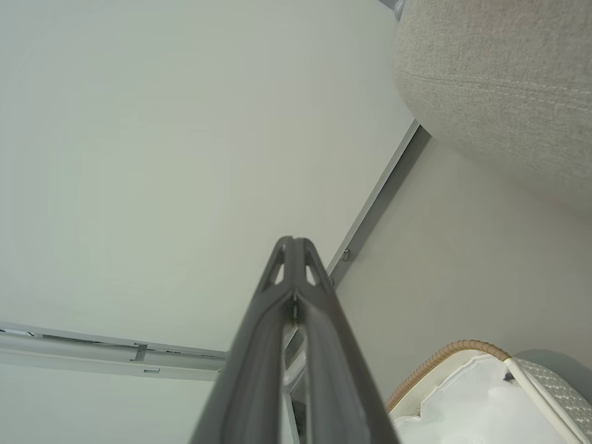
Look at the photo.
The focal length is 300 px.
The real-world distance between the surface at <29, 177> and the surface at <481, 275> is approximately 0.839 m.
The actual distance between the surface at <172, 86> and the surface at <309, 56> is close to 0.256 m.
Measured in 3D, the distance from the surface at <44, 158> to the surface at <135, 90> is 0.216 m.
Judging by eye, the surface at <566, 304> is 0.401 m from the camera.
The distance from the camera to the surface at <172, 86> is 0.530 m.
From where the picture was taken, the surface at <309, 56> is about 0.558 m away.
